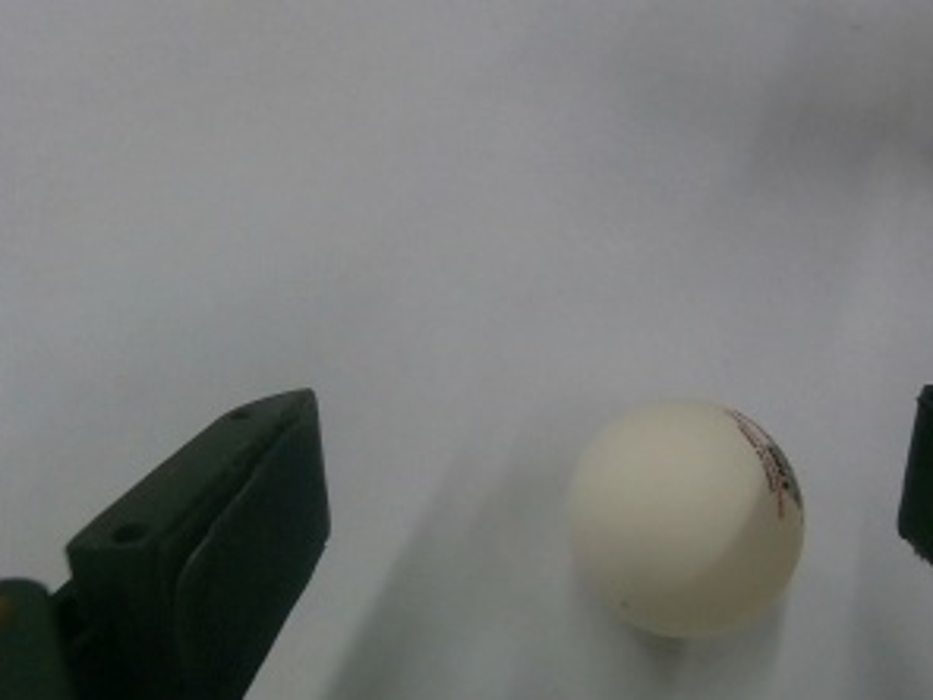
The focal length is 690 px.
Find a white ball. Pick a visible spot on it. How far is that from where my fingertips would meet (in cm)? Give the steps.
Where the fingertips would meet: at (603, 424), depth ≈ 11.4 cm
White ball: at (685, 515), depth ≈ 10.5 cm
Ahead = object depth - fingertip depth = 10.5 - 11.4 = -0.9 cm
Right of the fingertips ≈ 1.2 cm
Down from the fingertips ≈ 1.3 cm
Total distance = √(ahead² + right² + down²) = √((-0.9)² + 1.2² + 1.3²) = 2.0 cm
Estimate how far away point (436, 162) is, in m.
0.205
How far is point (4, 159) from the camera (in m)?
0.186
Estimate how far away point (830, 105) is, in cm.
25.0
